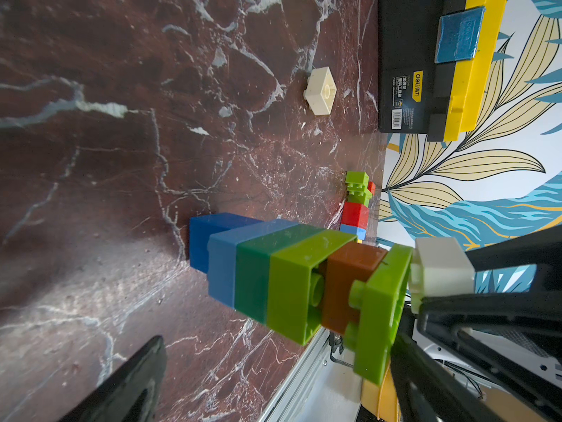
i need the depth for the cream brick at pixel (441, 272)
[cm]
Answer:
10.5 cm.
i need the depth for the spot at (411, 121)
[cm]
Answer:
50.8 cm.
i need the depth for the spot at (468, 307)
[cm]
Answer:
10.0 cm.
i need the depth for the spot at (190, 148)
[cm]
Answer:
15.2 cm.
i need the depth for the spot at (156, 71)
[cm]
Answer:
12.8 cm.
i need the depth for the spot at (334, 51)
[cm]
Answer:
30.6 cm.
